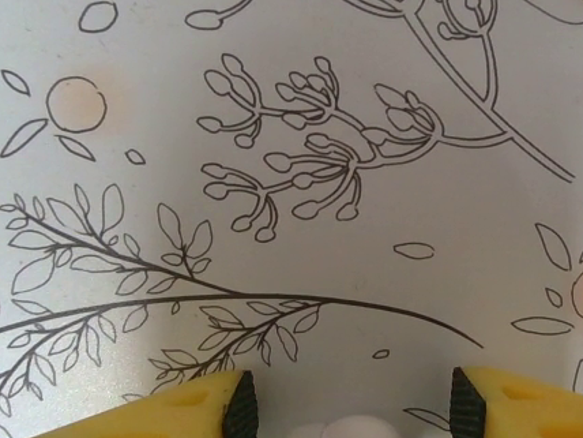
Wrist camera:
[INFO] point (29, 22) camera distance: 8.2 centimeters
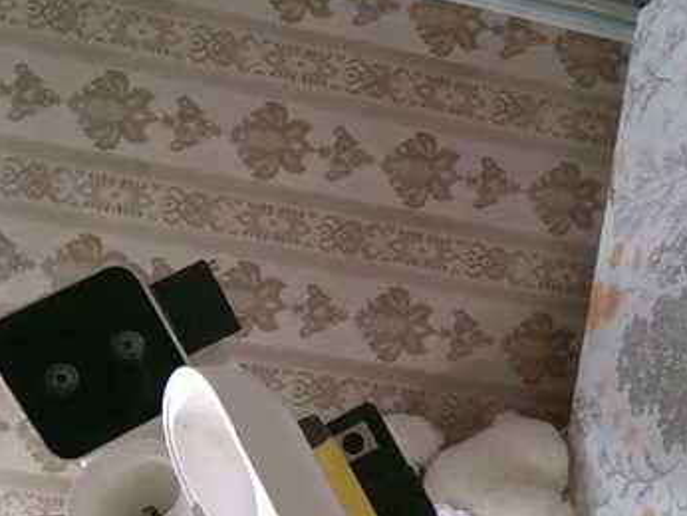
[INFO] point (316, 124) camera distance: 71.0 centimeters
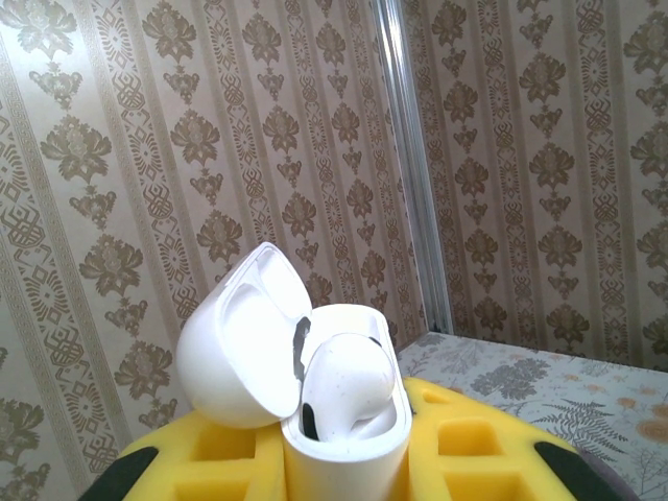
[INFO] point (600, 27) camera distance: 54.9 centimeters
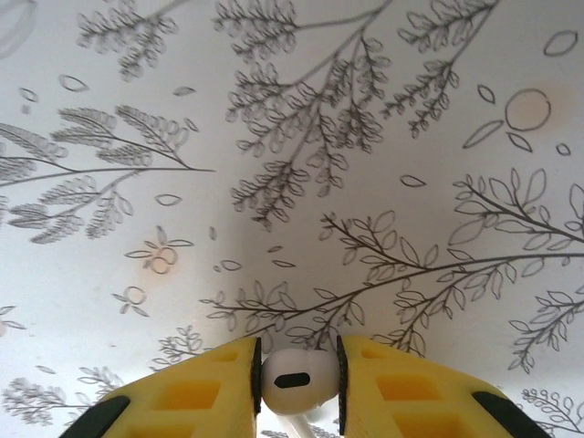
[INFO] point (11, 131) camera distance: 9.4 centimeters
